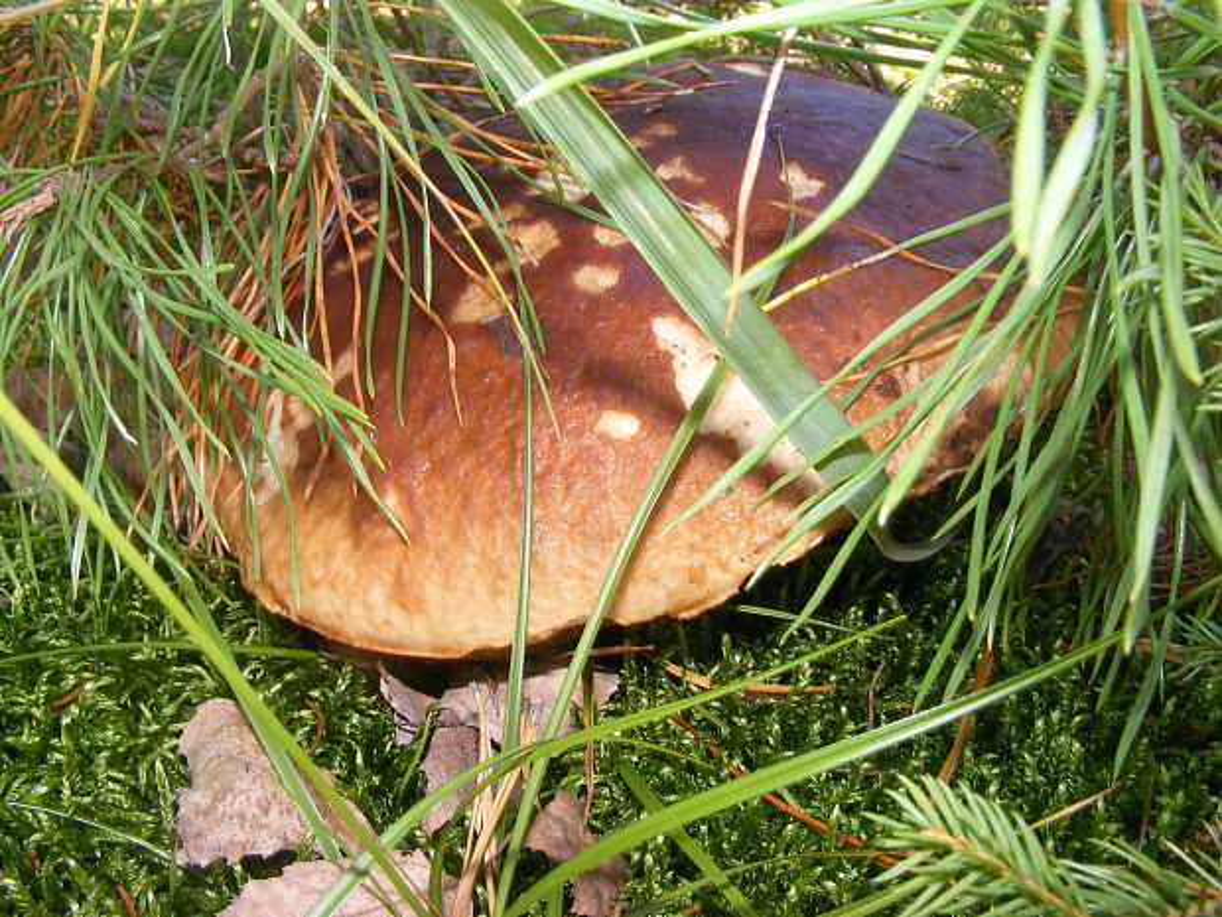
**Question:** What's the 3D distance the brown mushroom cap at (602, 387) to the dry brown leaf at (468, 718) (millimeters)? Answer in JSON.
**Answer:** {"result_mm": 77}

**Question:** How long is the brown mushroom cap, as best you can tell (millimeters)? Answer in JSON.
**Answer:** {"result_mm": 147}

